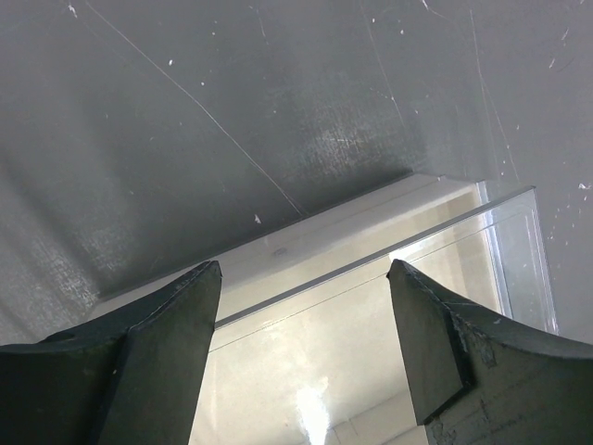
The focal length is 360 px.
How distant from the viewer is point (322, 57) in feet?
0.748

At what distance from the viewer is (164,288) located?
11.0 centimetres

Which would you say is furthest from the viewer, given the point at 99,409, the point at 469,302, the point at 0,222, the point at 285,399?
the point at 285,399

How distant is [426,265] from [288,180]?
10.5cm

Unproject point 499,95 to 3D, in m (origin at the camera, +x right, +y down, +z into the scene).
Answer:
(0.146, -0.093, 0.264)

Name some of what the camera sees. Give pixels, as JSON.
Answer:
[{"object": "clear lid", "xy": [463, 250]}]

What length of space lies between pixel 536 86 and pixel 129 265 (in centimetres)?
31.7

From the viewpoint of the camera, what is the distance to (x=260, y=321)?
0.227 metres

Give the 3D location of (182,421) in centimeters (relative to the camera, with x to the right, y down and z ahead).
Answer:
(-3.5, 5.9, 10.6)

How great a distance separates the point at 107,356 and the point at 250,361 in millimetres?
179

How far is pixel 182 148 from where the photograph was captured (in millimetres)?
220

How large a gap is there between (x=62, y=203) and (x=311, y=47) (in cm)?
17.7

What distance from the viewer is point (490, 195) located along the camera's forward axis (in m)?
0.279

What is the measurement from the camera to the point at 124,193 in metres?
0.217

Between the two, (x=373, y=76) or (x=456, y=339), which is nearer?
(x=456, y=339)

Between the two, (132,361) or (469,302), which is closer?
(132,361)

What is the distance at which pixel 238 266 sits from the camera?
0.228 metres

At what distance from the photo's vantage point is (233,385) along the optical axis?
238mm
